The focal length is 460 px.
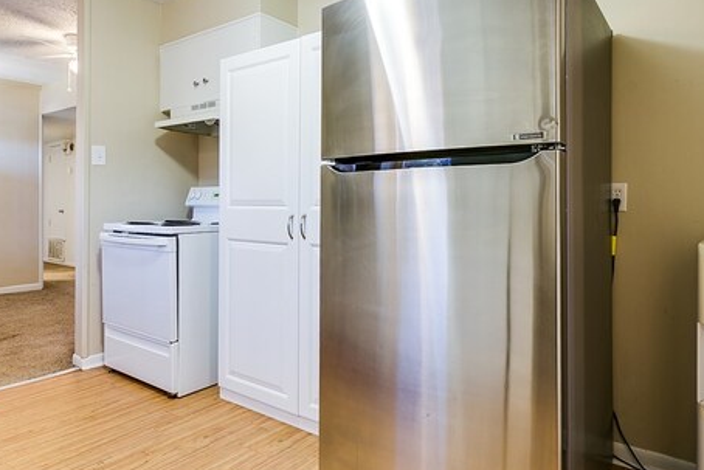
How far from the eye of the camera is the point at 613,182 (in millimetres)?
1783

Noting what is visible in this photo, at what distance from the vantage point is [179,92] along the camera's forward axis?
326 centimetres

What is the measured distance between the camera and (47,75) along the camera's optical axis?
18.0ft

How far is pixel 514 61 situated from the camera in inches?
44.2

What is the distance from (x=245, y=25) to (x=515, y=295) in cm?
245

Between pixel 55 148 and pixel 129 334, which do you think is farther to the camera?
pixel 55 148

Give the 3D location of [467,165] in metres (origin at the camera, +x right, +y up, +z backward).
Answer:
(0.32, 0.20, -1.23)

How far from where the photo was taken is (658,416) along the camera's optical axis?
176 centimetres

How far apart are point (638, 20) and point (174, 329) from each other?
2664 mm

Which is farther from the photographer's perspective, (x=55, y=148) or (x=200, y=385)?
(x=55, y=148)

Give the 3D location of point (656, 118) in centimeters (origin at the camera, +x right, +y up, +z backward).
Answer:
(122, 46, -167)

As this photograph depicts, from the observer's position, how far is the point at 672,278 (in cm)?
168

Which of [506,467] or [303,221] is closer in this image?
[506,467]

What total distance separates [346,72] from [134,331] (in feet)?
6.99

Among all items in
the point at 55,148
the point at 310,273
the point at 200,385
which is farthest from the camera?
the point at 55,148

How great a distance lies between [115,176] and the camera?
3204 millimetres

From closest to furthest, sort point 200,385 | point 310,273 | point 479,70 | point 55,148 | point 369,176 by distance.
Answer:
point 479,70 < point 369,176 < point 310,273 < point 200,385 < point 55,148

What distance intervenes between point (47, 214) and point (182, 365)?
22.9ft

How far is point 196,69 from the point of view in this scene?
3.14m

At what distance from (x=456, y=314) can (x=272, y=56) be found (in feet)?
5.09

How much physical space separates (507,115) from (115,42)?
3006mm

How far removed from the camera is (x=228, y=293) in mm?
2486

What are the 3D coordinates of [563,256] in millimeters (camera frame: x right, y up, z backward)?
(544, -55, -1125)
